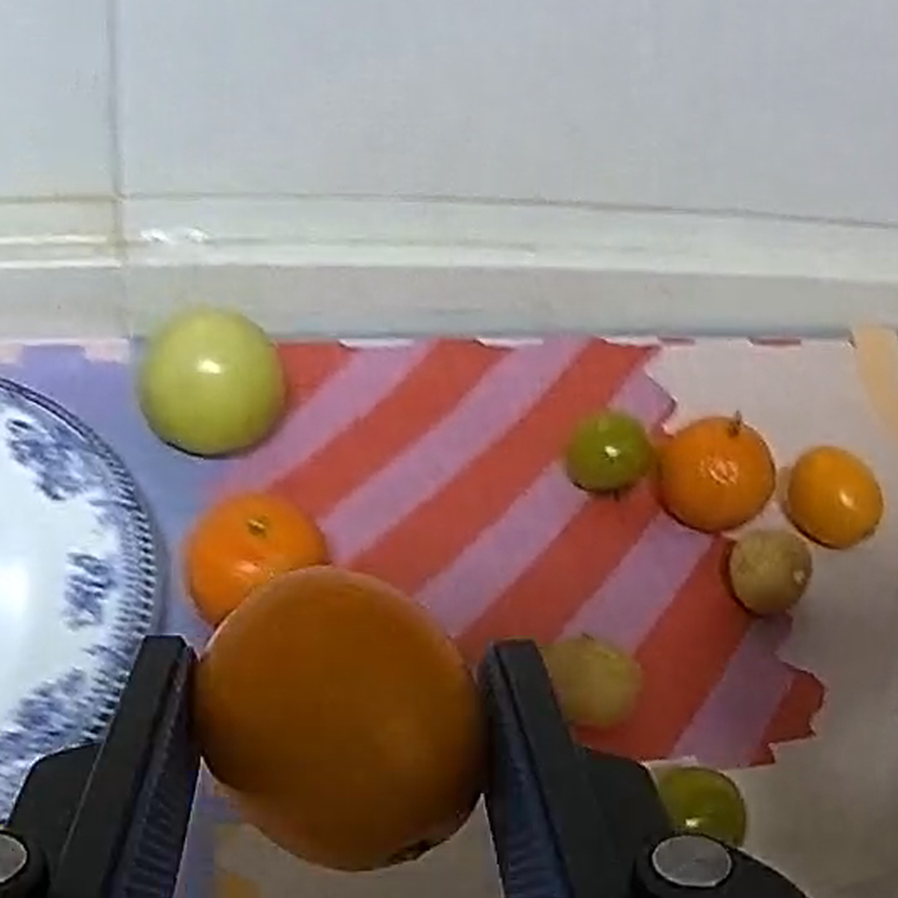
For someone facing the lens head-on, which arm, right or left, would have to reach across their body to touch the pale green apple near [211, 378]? Left.
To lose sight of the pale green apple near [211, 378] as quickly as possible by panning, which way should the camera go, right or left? Right.
